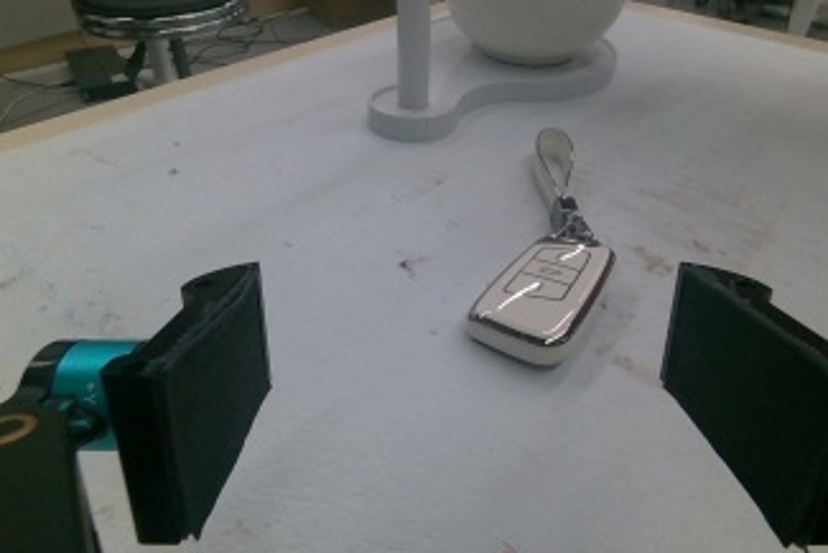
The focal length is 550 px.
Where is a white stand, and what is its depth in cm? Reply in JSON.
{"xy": [419, 108], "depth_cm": 34.8}
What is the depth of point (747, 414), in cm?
8.6
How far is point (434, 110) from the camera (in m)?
0.346
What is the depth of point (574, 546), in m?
0.156
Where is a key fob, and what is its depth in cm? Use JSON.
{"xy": [531, 309], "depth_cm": 20.5}
